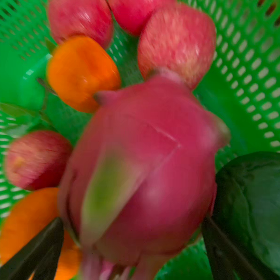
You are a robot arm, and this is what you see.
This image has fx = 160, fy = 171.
The basket at pixel [267, 72], relative to the gripper: left side or right side?
A. left
B. right
-> B
How much distance separates the camera from the basket at pixel [267, 72]?
A. 0.046 metres
B. 0.446 metres
C. 0.209 metres
D. 0.098 metres
-> D
In the camera on the hand, the basket at pixel [267, 72] is how much up or down from the gripper center line?
A. 0.076 metres down
B. 0.076 metres up
-> B
